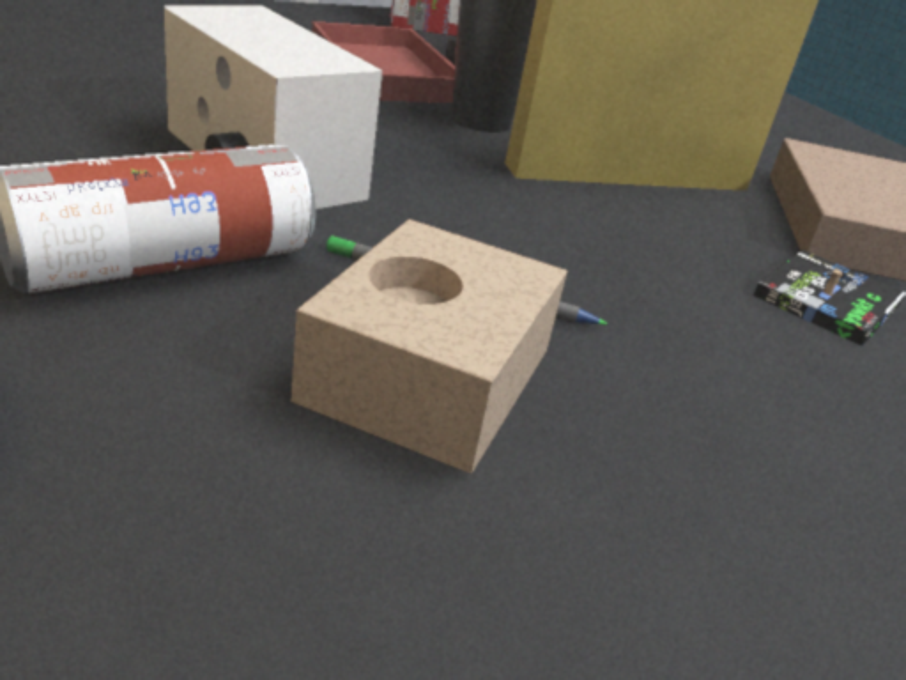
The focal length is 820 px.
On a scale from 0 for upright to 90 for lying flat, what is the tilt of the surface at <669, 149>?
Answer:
approx. 0 deg
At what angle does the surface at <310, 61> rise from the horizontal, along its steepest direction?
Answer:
approx. 0 deg
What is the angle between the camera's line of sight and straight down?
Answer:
approx. 57 deg
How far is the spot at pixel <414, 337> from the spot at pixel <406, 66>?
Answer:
approx. 49.9 cm
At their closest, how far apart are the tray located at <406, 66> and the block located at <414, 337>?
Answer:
approx. 29.8 cm
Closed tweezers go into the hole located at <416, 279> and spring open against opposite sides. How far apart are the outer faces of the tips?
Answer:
approx. 3.8 cm
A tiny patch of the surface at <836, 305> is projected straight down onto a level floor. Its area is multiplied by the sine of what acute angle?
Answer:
approx. 89 deg
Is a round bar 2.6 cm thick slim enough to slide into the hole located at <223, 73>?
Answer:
no
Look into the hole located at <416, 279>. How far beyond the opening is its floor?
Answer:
approx. 1.5 cm
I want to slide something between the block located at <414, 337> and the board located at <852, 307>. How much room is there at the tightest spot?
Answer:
approx. 15.3 cm
